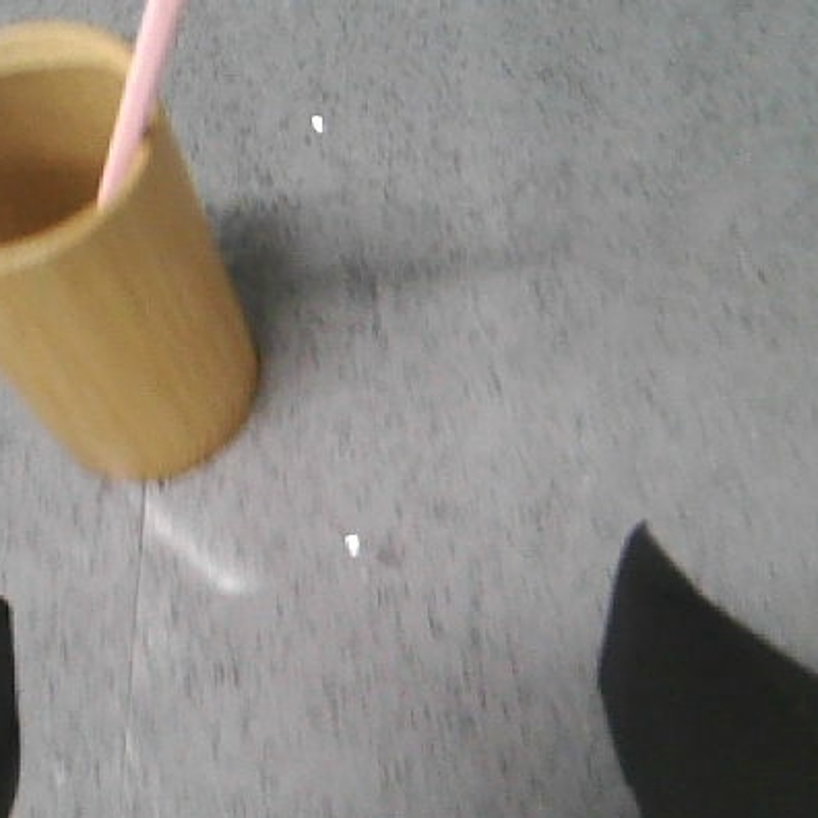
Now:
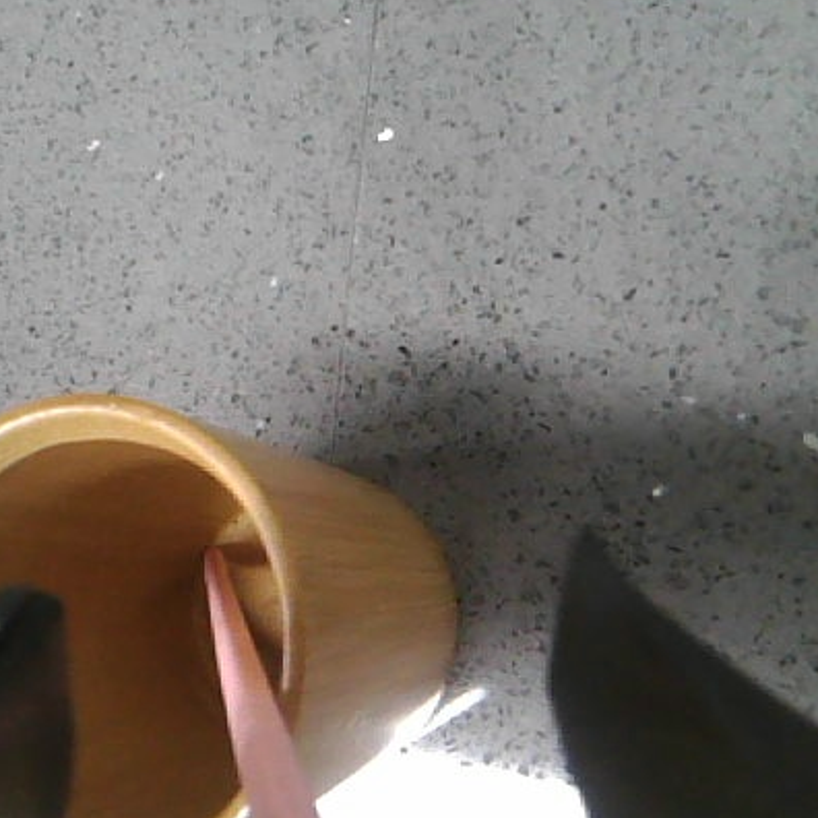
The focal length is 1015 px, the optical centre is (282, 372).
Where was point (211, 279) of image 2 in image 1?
hidden
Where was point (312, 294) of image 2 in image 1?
hidden
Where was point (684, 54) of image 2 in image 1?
[373, 31]
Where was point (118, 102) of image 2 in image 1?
out of view
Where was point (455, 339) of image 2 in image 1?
[243, 198]
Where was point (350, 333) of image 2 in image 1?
hidden
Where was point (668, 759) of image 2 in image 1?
on the gripper
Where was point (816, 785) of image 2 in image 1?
on the gripper
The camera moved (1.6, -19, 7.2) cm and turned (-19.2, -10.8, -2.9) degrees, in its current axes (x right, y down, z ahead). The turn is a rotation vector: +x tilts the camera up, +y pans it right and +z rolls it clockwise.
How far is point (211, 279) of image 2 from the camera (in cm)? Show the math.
Same point in image 1: hidden, so can't triangulate
Estimated depth ≈ 31.8 cm
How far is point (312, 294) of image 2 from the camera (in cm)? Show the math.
Same point in image 1: hidden, so can't triangulate
Estimated depth ≈ 30.5 cm
